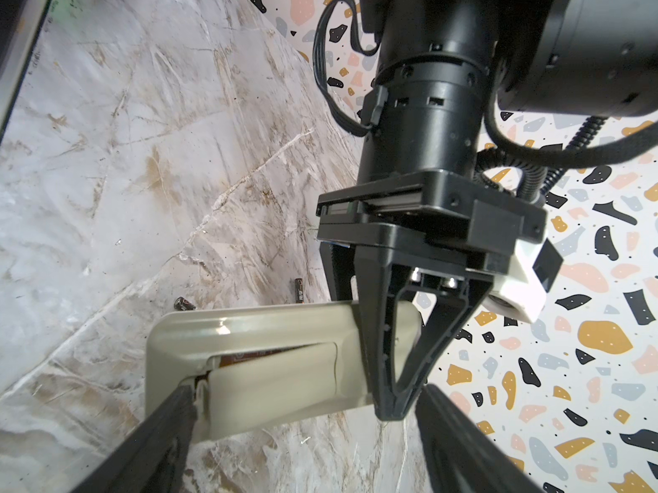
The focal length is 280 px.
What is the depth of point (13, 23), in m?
0.212
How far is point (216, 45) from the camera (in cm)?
38.5
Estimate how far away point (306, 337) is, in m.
0.121
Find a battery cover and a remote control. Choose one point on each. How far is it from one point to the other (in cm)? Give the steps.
Battery cover: pixel (273, 382), depth ~ 11.2 cm
Remote control: pixel (260, 326), depth ~ 11.2 cm
Offset in the image plane ~ 2.2 cm
Depth offset = 11.2 - 11.2 = 0.0 cm
Total distance = sqrt(offset in the image plane**2 + depth offset**2) = sqrt(2.2**2 + 0.0**2) = 2.2 cm
